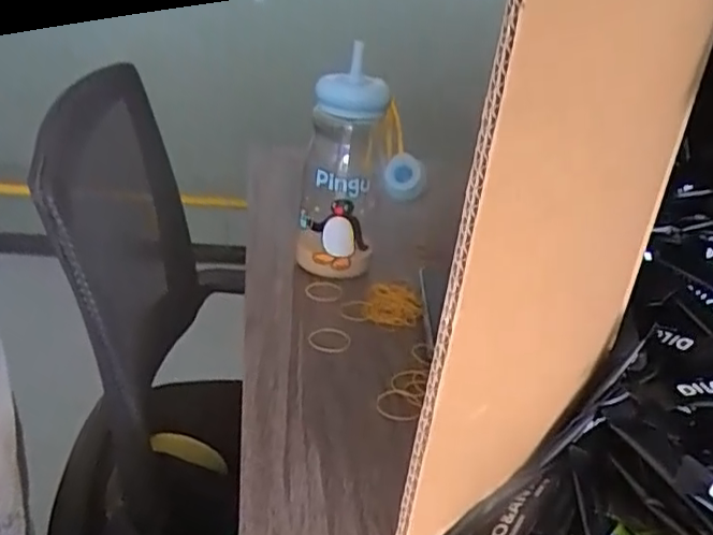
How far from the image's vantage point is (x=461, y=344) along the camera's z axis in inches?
18.64

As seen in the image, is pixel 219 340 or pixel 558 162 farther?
pixel 219 340

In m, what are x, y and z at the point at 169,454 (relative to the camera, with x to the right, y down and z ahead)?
(-0.216, 0.216, 0.769)

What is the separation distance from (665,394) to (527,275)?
11.8cm

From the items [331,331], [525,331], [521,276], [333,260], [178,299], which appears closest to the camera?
[521,276]

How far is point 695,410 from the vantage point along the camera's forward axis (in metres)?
0.399

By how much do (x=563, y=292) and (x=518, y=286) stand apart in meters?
0.027

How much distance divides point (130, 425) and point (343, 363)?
0.179 meters

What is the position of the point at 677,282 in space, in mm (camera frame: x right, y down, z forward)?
(255, 12, 530)

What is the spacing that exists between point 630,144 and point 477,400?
0.264 meters

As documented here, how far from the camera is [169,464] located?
2.497ft

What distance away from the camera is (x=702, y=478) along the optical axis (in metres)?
0.358

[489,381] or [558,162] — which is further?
[489,381]

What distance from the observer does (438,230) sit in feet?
2.285

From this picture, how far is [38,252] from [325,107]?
75.81 inches

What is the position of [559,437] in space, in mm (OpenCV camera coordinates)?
(124, 104, 406)

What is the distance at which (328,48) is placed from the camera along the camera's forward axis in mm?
601

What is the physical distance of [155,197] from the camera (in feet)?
2.892

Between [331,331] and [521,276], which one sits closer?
[521,276]

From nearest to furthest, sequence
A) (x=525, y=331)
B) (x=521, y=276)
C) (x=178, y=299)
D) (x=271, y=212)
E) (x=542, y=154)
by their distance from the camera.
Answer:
(x=542, y=154) → (x=521, y=276) → (x=525, y=331) → (x=271, y=212) → (x=178, y=299)

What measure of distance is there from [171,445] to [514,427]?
44.4 centimetres

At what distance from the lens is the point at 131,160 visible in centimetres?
84.2

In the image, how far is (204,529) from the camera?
640mm
